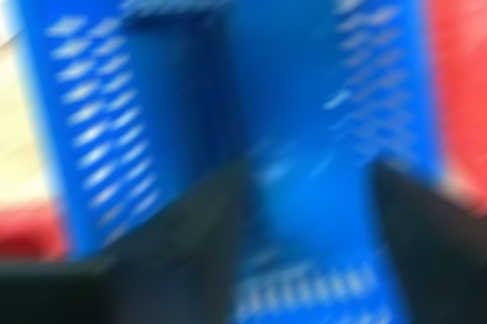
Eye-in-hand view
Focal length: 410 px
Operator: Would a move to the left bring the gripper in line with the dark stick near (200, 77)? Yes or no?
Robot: Yes.
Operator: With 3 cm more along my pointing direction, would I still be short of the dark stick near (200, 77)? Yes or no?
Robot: Yes.
